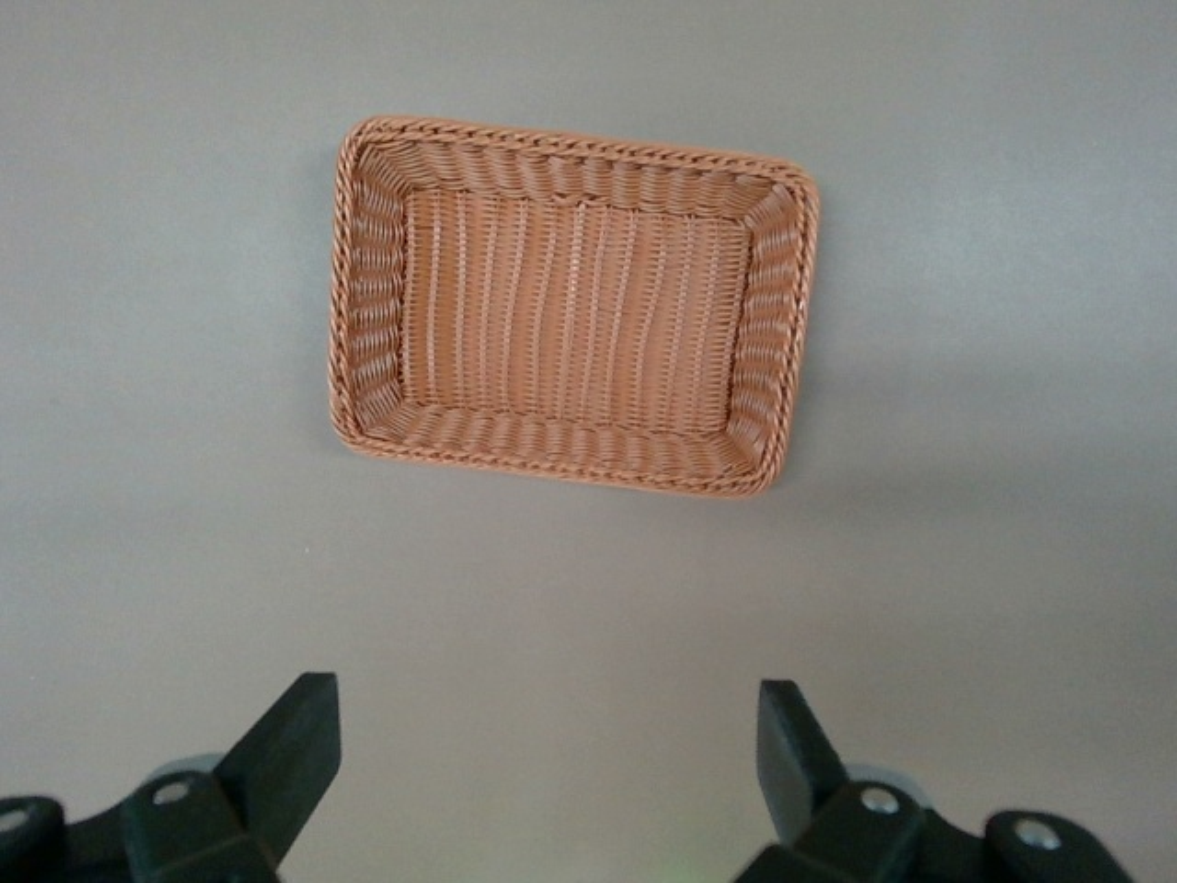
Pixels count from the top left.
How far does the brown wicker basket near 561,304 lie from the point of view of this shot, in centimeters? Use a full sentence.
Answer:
The brown wicker basket near 561,304 lies at roughly 57.1 cm from the camera.
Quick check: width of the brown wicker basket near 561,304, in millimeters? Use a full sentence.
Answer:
Measured across, the brown wicker basket near 561,304 comes to 241 mm.
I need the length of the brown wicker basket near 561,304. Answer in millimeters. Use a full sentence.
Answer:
Based on the photo, the length of the brown wicker basket near 561,304 is estimated at 342 mm.
